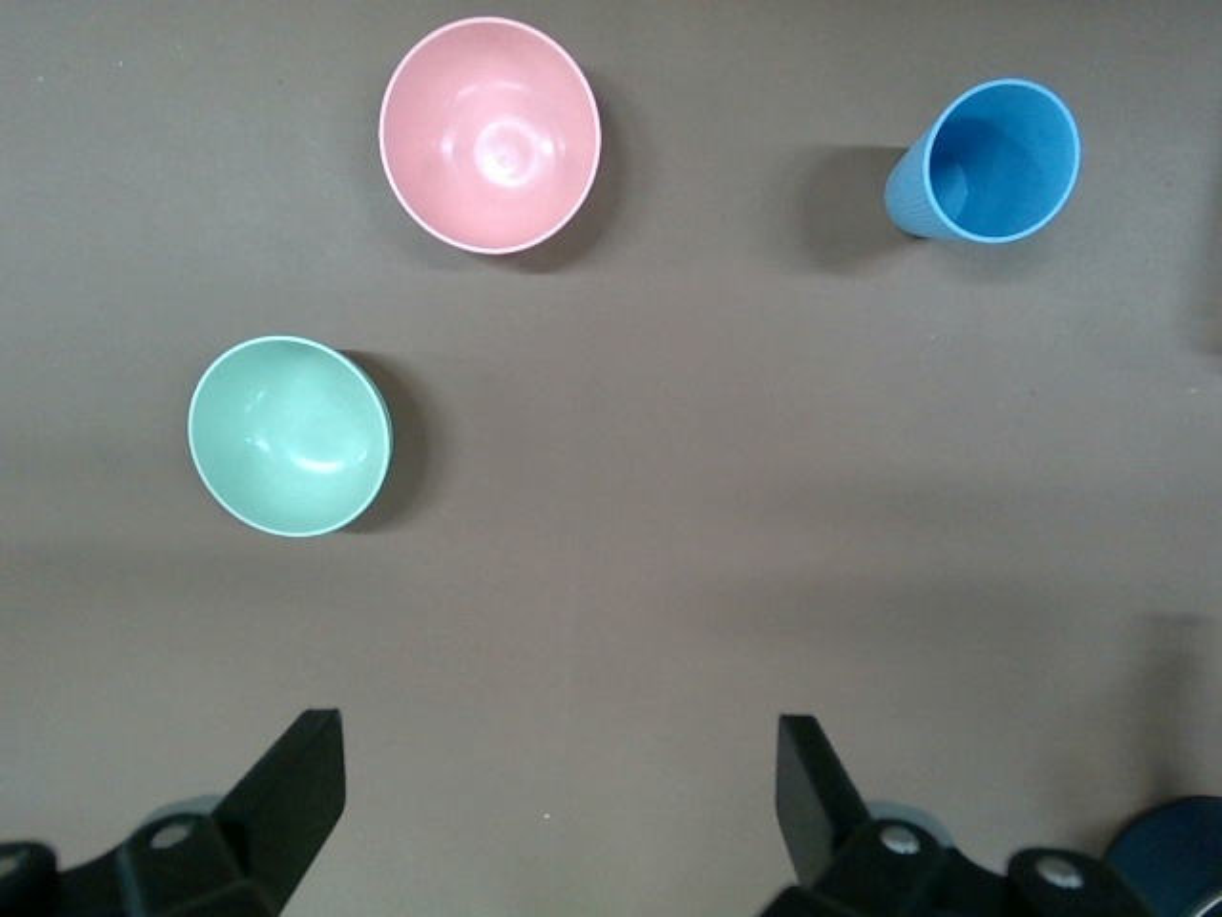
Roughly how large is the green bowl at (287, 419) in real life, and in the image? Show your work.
Actual size ~ 13.5 cm
Edges: (289, 337), (289, 535)
Size in the image = 535 - 337 = 198 px
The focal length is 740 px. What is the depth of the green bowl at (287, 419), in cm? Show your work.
Depth = focal length * actual size / size in the image = 740 * 13.5 / 198 = 50.5 cm
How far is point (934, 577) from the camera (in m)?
0.54
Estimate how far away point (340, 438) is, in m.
0.54
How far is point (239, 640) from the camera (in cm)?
57.3
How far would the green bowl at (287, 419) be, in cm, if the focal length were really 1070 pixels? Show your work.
Depth = focal length * actual size / size in the image = 1070 * 13.5 / 198 = 73.0 cm
